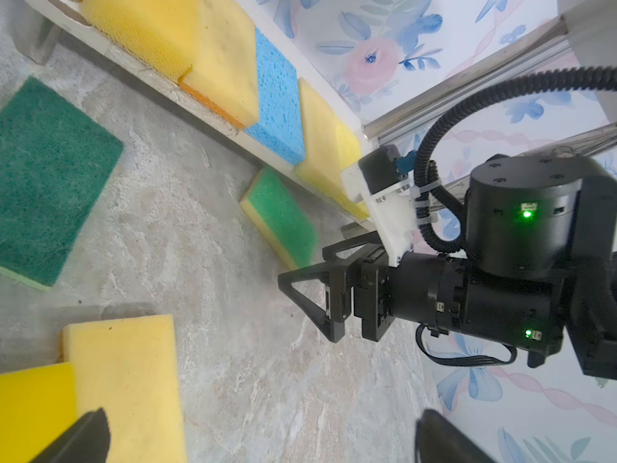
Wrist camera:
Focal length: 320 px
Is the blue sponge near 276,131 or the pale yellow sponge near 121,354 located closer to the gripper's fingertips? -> pale yellow sponge
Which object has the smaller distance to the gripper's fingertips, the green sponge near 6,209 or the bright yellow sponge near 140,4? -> green sponge
